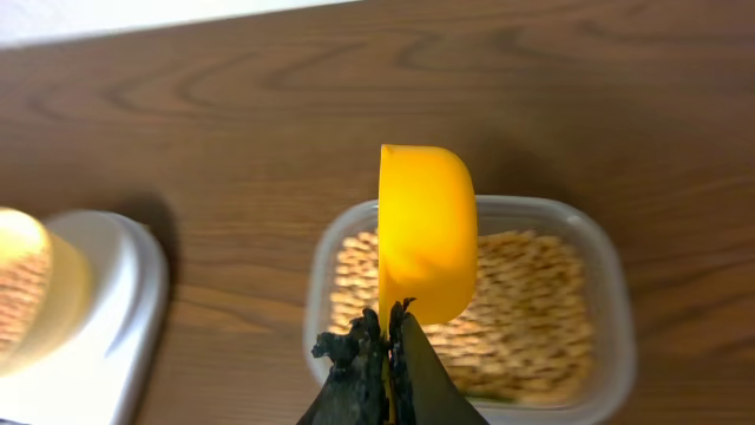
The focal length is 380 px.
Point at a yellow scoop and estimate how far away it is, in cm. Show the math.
Location: (428, 208)
Opposite edges: (428, 146), (428, 324)
Apparent size = 324 − 146 = 178 px
Physical size ≈ 5.6 cm
Depth = focal length × physical size ÷ apparent size = 380 × 5.6 ÷ 178 = 12.0 cm
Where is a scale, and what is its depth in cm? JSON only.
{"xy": [79, 385], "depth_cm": 27.2}
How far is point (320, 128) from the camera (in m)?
0.356
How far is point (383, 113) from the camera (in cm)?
34.9
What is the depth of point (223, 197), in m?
0.344
